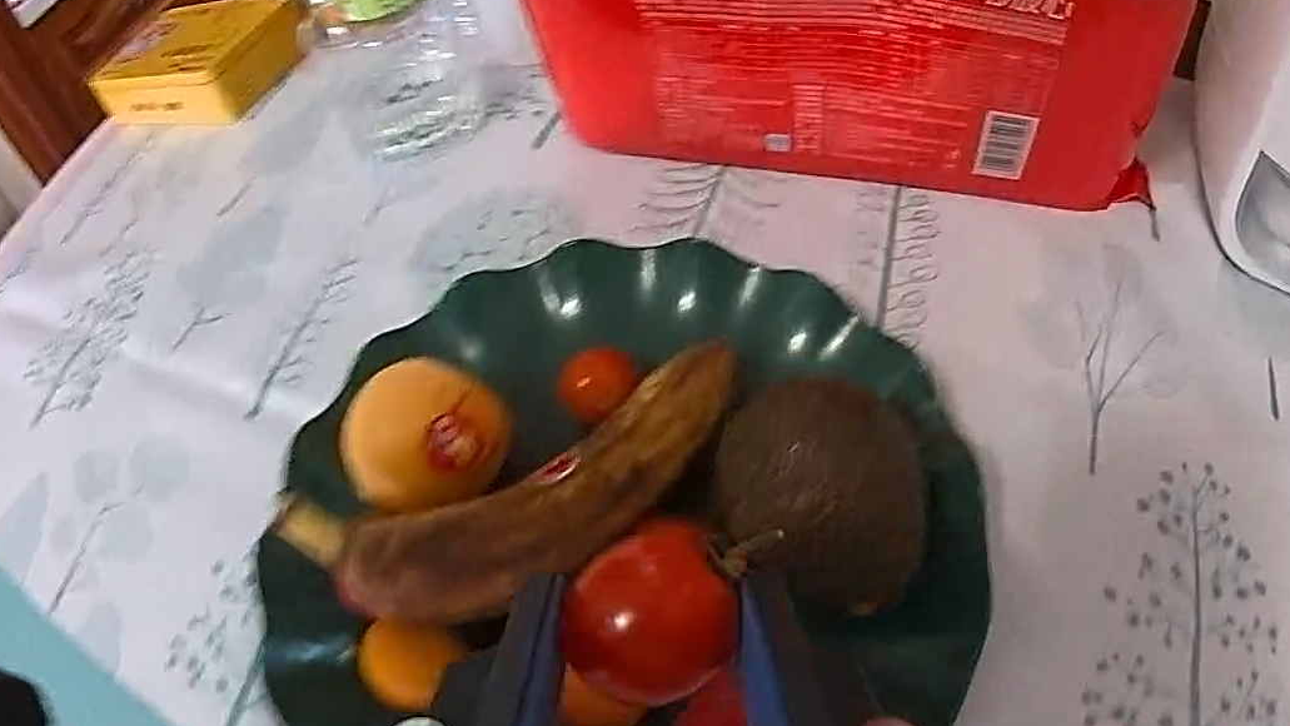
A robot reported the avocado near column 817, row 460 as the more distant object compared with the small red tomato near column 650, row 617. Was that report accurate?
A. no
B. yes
B.

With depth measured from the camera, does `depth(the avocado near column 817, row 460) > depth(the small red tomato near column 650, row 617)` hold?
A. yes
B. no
A.

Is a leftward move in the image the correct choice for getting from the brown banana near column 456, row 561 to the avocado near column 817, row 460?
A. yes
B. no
B.

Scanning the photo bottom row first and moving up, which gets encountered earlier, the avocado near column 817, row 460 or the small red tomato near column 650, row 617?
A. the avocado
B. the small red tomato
B.

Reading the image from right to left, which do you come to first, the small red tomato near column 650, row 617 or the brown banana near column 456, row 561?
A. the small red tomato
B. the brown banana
A.

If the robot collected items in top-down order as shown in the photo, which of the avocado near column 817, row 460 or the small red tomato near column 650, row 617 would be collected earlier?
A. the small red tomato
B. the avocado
B.

